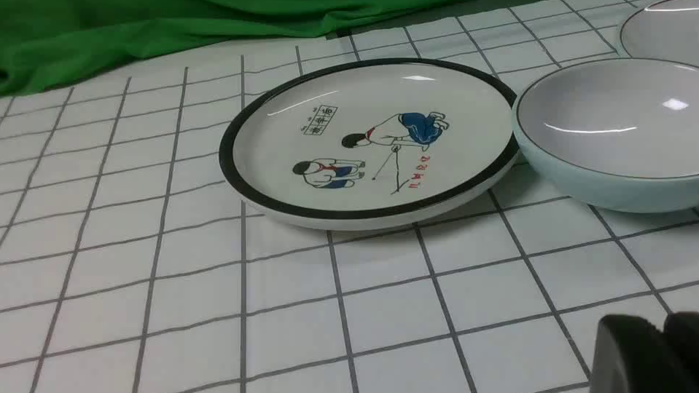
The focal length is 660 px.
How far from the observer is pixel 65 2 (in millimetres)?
583

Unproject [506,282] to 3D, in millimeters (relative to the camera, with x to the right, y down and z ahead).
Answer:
(76, 42, 314)

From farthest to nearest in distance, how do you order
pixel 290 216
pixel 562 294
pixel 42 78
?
pixel 42 78, pixel 290 216, pixel 562 294

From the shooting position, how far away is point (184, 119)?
49.3 cm

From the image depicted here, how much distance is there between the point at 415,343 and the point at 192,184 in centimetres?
19.7

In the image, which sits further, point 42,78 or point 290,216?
point 42,78

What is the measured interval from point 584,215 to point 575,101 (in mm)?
92

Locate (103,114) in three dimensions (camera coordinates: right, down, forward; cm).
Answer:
(-18.6, -6.2, 51.7)

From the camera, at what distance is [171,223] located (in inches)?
15.46

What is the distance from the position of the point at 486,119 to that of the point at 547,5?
223 mm

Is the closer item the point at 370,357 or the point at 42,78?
the point at 370,357

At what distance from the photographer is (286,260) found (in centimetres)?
35.0

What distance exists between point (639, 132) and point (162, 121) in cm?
33.1

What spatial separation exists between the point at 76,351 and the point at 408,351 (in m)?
0.157

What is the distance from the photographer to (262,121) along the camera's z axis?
444 millimetres

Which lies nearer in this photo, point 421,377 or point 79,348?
point 421,377

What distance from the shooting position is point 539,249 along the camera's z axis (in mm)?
329

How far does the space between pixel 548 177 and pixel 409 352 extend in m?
0.117

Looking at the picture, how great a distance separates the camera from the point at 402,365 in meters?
0.284

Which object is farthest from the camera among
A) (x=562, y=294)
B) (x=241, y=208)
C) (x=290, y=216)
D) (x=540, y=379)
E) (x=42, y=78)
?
(x=42, y=78)

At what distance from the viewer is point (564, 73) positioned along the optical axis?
1.277ft

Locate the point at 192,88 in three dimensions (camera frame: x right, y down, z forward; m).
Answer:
(-0.124, -0.086, 0.534)

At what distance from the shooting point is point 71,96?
21.69 inches
